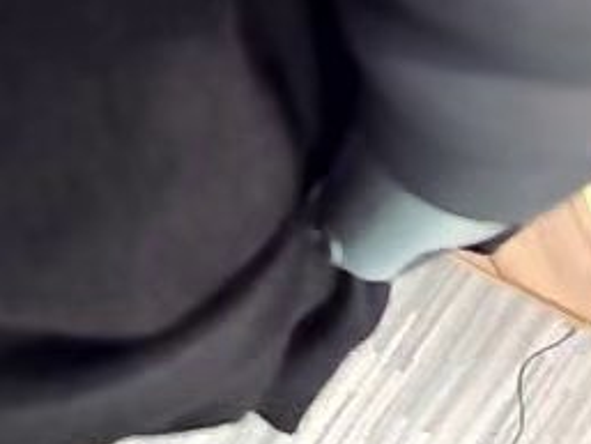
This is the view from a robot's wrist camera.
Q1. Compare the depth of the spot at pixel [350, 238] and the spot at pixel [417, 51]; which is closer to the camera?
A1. The spot at pixel [417, 51] is nearer the lens.

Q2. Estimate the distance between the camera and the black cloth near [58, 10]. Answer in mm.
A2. Around 59 millimeters.

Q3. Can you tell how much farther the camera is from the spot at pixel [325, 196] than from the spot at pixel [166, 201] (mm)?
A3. By about 21 millimeters.

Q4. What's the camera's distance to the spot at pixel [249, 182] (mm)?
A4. It's about 79 millimeters away.

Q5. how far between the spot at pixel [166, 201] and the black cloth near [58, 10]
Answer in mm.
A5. Looks like 23 millimeters.

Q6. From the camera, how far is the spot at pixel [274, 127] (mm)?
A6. The spot at pixel [274, 127] sits about 79 millimeters away.

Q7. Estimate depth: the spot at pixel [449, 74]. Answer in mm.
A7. Estimated at 68 millimeters.

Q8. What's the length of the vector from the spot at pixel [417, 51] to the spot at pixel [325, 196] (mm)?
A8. About 30 millimeters apart.

